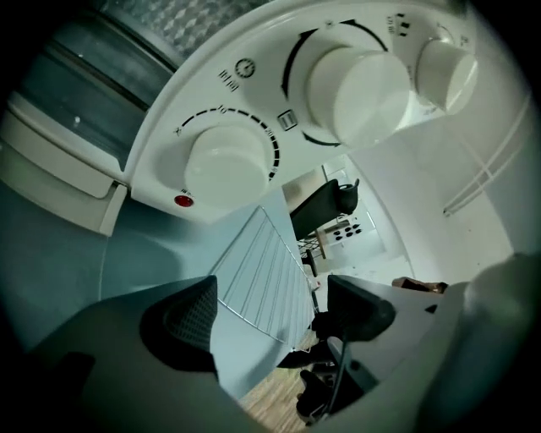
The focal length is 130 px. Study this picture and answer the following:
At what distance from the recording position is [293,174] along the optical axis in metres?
0.075

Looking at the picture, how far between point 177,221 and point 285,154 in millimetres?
120

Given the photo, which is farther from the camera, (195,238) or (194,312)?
(195,238)

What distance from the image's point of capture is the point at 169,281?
0.275 ft

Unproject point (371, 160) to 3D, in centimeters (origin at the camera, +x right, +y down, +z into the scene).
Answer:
(239.4, -132.9, 250.3)

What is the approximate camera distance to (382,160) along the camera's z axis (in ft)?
7.636

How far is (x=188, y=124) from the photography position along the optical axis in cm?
3.8

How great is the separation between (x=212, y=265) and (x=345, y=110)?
0.160 metres

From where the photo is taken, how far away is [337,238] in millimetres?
4171

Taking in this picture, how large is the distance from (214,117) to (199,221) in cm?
8.5

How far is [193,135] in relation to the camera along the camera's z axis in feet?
0.139

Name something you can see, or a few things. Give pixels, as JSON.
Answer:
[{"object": "rack", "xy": [262, 284]}]

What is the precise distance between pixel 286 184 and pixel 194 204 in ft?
3.258

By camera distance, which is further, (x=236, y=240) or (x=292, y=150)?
(x=236, y=240)

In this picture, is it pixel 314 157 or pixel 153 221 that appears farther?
pixel 153 221

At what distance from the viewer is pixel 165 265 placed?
0.086m

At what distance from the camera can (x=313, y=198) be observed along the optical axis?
26.96 inches

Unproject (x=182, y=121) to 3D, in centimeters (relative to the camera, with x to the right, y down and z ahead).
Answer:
(-3.4, -3.6, 3.6)
